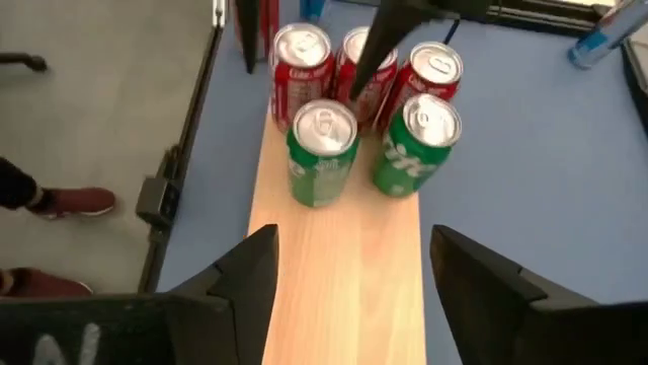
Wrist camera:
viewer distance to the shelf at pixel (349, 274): 0.357 metres
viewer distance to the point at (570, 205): 0.481 metres
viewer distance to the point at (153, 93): 1.363 metres
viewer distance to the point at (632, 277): 0.450 metres
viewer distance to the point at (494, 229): 0.449 metres
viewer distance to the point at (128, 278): 1.102 metres
